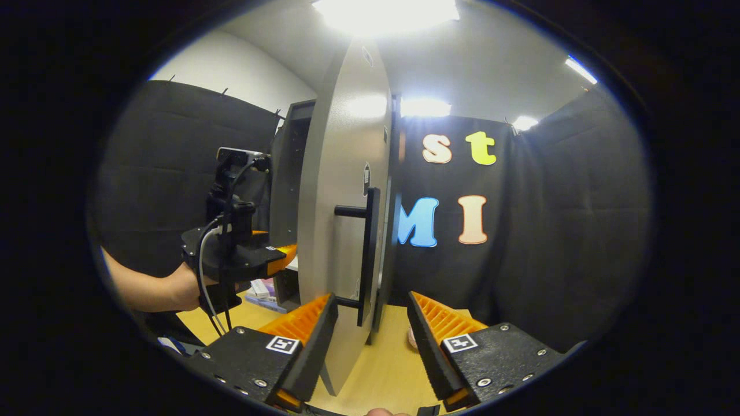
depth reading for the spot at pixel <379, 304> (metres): 0.451
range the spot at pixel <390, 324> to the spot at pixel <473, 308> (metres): 0.538
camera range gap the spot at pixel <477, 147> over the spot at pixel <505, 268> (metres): 0.182
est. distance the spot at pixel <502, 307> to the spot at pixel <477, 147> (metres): 1.062
